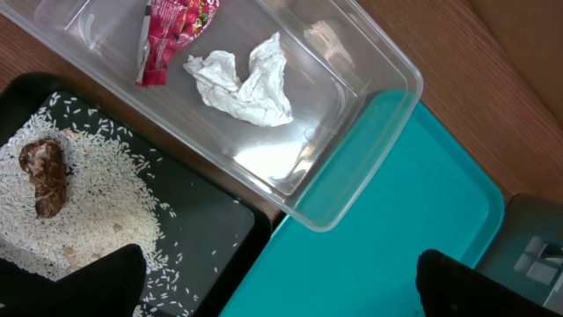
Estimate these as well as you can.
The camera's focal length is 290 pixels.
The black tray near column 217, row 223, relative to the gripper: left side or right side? Going by the photo, left.
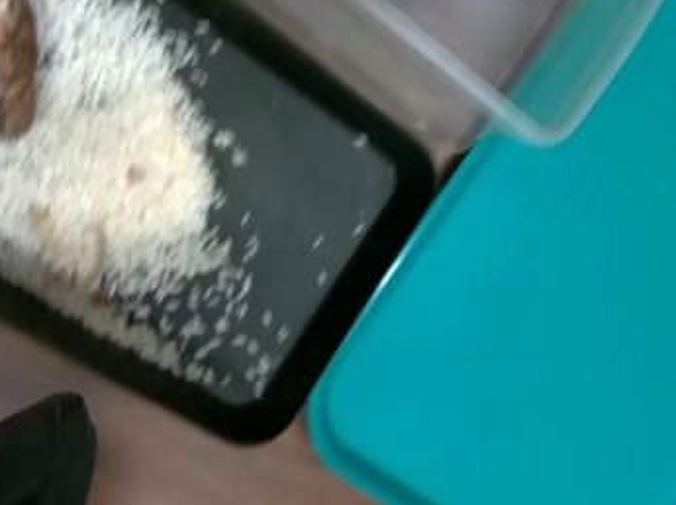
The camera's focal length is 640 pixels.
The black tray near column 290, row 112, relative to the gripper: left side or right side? Going by the photo, left.
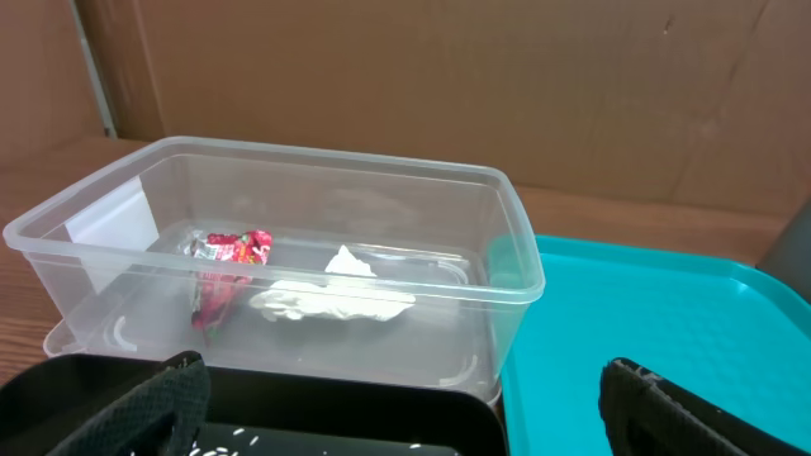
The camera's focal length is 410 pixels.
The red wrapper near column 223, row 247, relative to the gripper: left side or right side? Going by the photo, left.
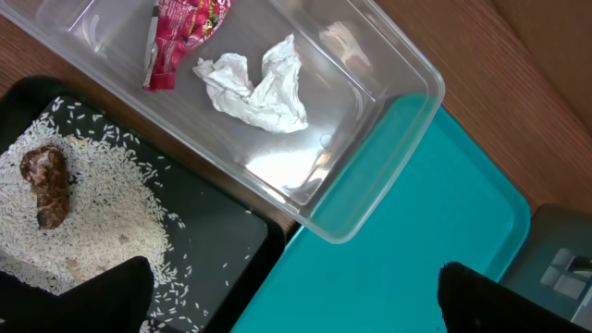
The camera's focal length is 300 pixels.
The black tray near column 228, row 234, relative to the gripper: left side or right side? Going by the photo, left.
